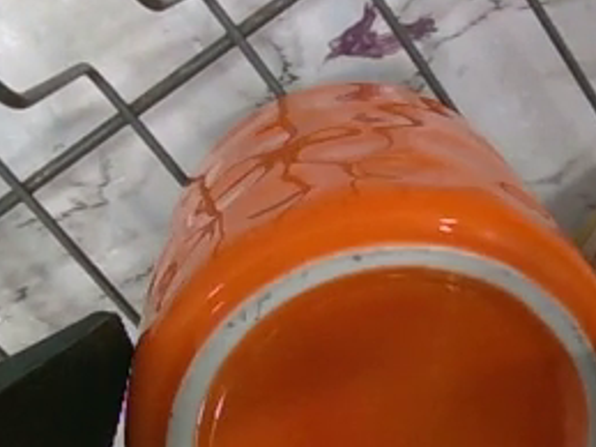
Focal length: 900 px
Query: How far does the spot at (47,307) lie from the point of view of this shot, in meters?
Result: Maybe 0.250 m.
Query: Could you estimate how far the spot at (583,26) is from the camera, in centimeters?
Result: Maybe 22.7 cm.
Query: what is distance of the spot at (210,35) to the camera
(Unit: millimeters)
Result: 228 mm, roughly.
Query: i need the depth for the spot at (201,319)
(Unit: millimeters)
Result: Looks like 132 mm.
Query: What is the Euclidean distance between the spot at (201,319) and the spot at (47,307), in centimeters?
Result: ~12.9 cm
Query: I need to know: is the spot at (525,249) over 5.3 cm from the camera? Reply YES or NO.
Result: YES.
